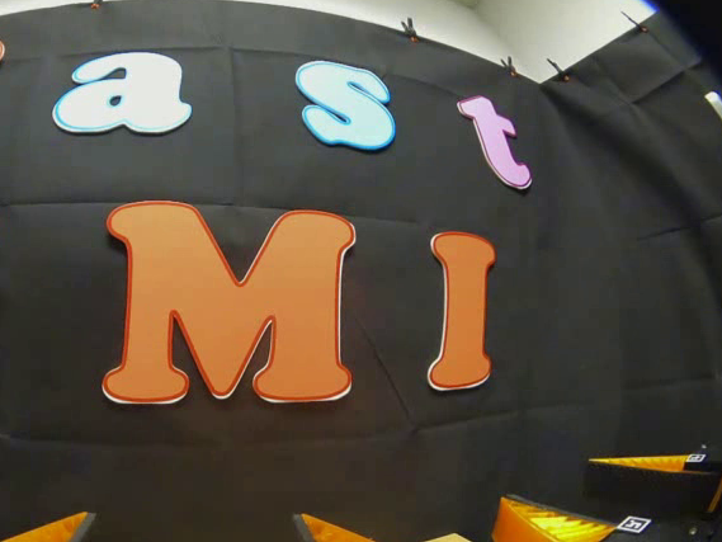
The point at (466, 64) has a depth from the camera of 88.9 centimeters.
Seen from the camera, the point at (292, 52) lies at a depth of 70.3 centimeters.
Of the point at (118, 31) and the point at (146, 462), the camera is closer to the point at (146, 462).
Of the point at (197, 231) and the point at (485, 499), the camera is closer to the point at (197, 231).
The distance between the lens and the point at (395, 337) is 63.5 centimeters.
